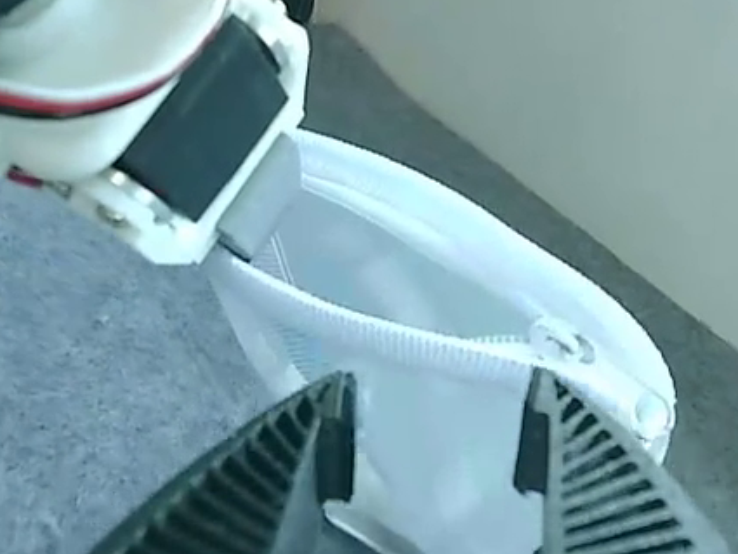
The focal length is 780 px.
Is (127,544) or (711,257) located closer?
(127,544)

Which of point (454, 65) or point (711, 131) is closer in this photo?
point (711, 131)

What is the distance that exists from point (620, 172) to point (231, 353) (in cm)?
28.7

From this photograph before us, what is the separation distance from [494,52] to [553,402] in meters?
0.51

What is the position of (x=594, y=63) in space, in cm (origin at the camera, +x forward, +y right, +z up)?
(51.2, 15.1, 14.3)

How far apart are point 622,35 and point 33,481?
0.41m

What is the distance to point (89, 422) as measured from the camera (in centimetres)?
36.0

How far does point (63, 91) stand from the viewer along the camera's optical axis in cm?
13.8

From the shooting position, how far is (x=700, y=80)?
45.5 cm

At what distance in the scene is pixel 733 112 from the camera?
445mm

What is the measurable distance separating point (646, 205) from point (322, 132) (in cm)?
24.4

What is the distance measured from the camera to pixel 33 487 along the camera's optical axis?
33.2 centimetres

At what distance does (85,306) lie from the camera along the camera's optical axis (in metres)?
0.41

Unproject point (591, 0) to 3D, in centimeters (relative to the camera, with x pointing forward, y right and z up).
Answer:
(50.1, 14.6, 18.1)

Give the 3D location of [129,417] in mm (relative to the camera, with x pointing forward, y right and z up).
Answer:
(366, -108, -64)

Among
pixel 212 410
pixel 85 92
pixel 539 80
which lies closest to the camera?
pixel 85 92

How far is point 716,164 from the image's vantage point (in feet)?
1.52

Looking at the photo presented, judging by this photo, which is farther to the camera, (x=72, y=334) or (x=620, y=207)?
(x=620, y=207)

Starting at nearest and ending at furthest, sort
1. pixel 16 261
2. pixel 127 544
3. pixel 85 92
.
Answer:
1. pixel 127 544
2. pixel 85 92
3. pixel 16 261

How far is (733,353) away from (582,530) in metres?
0.44

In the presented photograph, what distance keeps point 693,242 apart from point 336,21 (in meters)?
0.40

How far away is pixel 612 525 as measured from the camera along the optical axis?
9.1 centimetres

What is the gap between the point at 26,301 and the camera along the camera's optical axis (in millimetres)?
408
